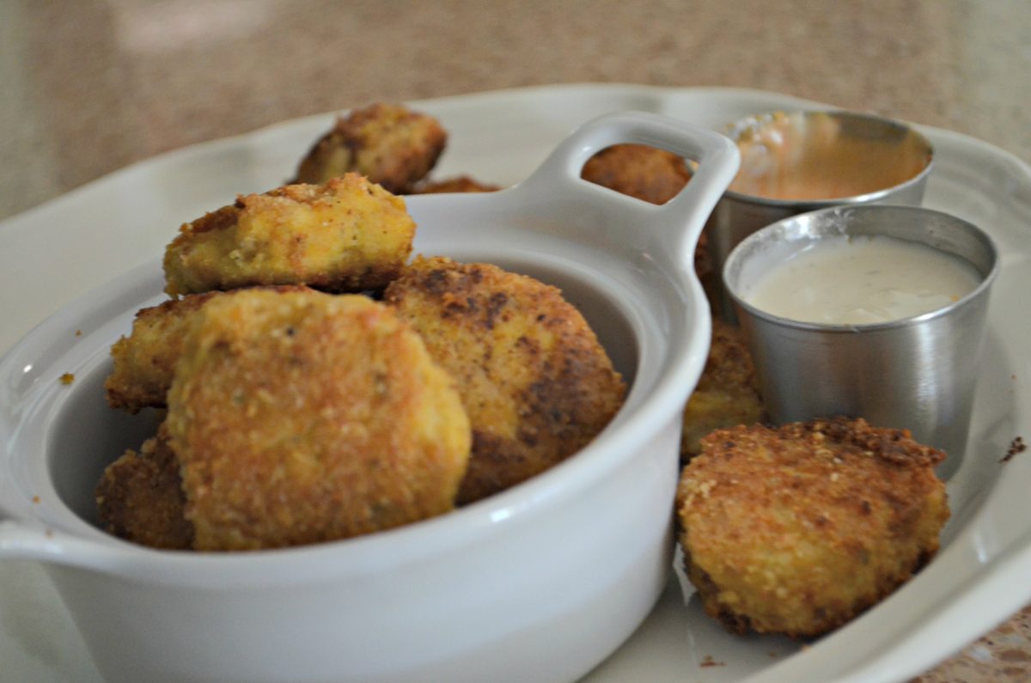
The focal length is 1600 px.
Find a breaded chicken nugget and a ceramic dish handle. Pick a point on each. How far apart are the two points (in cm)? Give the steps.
Breaded chicken nugget: at (309, 422), depth ~ 25.5 cm
Ceramic dish handle: at (644, 215), depth ~ 30.9 cm
Difference in the image plane ~ 6.9 cm
Depth difference = 30.9 - 25.5 = 5.4 cm
Total distance = sqrt(difference in the image plane**2 + depth difference**2) = sqrt(6.9**2 + 5.4**2) = 8.8 cm
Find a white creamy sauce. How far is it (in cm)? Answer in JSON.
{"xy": [862, 281], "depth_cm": 34.0}
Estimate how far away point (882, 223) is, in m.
0.349
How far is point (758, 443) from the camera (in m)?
0.305
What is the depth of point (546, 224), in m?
0.327
